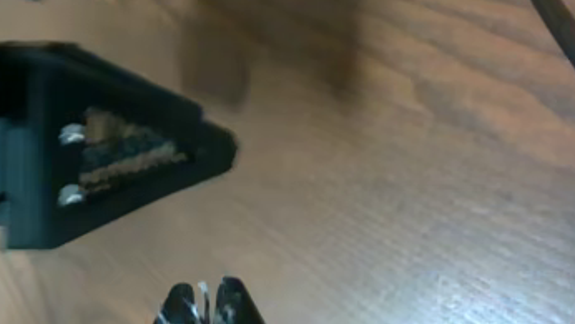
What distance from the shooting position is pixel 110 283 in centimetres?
34.8

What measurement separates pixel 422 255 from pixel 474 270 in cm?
1.9

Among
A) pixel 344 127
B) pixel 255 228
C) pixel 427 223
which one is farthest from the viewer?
pixel 255 228

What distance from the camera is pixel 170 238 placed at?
0.312 meters

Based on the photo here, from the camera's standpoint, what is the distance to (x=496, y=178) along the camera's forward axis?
0.201m

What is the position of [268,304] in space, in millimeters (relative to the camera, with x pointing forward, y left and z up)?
(261, 10, -68)

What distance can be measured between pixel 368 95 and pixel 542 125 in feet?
0.220

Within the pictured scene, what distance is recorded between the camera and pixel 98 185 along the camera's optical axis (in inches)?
7.12

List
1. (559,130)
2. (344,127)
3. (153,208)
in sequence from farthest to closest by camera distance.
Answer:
(153,208) → (344,127) → (559,130)

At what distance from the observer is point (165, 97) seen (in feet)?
0.617

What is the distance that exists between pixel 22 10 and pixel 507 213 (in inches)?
18.18

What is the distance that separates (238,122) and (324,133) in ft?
0.182

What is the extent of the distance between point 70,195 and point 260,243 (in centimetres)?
11.6

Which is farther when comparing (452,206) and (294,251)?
(294,251)

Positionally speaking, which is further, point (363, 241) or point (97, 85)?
point (363, 241)

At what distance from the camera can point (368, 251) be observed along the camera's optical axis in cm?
23.1

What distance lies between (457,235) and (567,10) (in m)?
0.083

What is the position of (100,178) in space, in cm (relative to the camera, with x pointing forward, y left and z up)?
(18.2, 6.5, -0.6)

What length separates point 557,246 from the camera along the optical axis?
0.620ft

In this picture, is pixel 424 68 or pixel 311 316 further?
pixel 311 316

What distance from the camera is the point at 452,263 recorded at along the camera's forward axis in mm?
209

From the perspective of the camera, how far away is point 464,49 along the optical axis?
0.212 metres

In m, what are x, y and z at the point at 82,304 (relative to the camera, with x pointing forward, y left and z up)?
(0.369, 0.146, -0.102)
